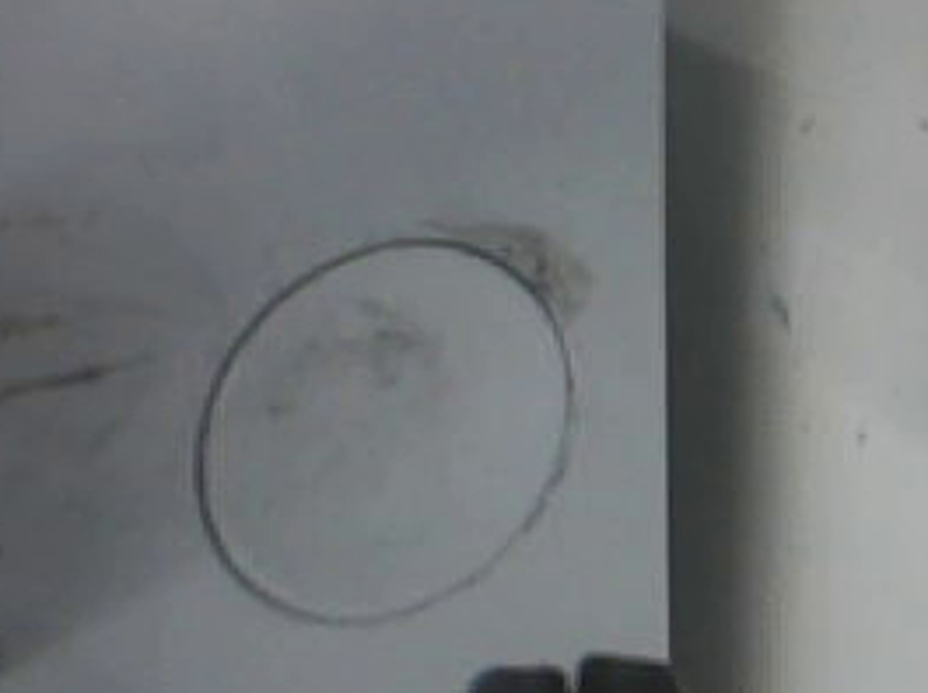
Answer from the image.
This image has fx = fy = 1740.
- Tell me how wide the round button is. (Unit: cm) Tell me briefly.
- 3.6cm wide.
